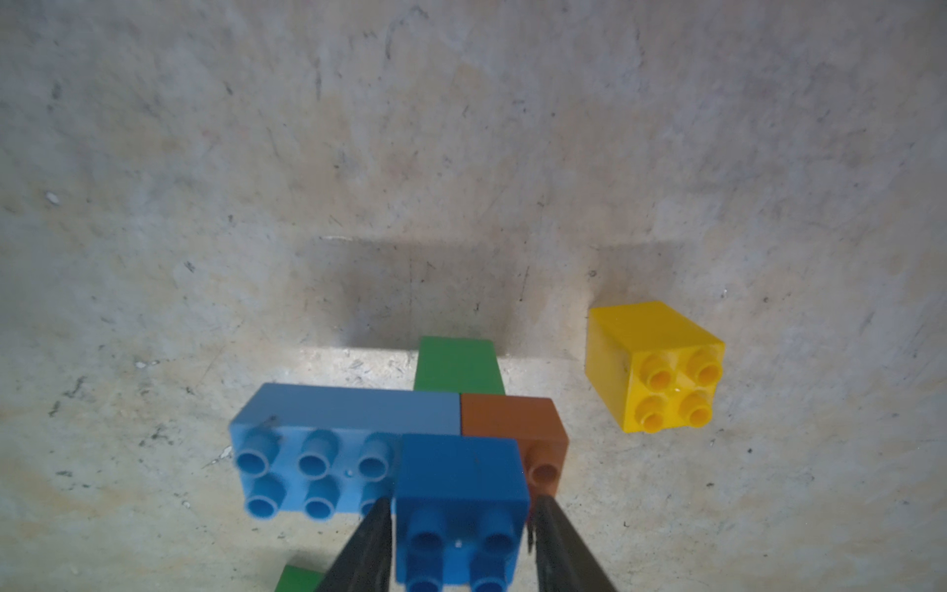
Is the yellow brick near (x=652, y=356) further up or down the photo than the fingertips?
The yellow brick near (x=652, y=356) is further up in the photo.
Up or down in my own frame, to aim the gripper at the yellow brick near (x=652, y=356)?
In the end effector's frame, the vertical direction toward the yellow brick near (x=652, y=356) is up.
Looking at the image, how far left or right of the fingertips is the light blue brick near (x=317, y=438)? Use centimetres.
About 4.3 cm left.
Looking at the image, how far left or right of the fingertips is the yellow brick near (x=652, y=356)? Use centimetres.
About 6.2 cm right.
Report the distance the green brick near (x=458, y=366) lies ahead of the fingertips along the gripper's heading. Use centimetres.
4.4 cm more.
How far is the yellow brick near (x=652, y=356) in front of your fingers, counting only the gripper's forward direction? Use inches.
About 1.3 in along the axis.
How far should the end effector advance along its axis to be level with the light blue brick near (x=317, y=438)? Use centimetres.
The light blue brick near (x=317, y=438) is 0.6 cm ahead.
